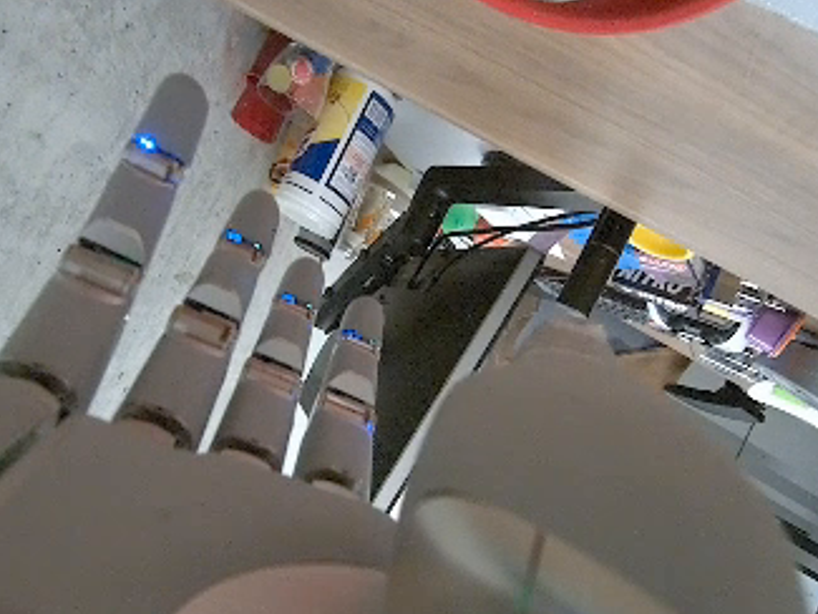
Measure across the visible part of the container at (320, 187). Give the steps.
Real size ≈ 9.6 cm
Edge pixels: (308, 139), (369, 169)
Apparent size = √((369 - 308)² + (169 - 139)²) = 68 px
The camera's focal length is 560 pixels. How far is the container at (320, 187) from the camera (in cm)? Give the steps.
Distance from the camera = focal length × real size / apparent size = 560 × 9.6 / 68 = 79.1 cm
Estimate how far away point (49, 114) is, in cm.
54.2
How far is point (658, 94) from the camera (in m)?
0.332
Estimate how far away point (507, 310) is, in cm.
67.7
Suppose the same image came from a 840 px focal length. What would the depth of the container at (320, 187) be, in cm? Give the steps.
Distance from the camera = focal length × real size / apparent size = 840 × 9.6 / 68 = 118.6 cm
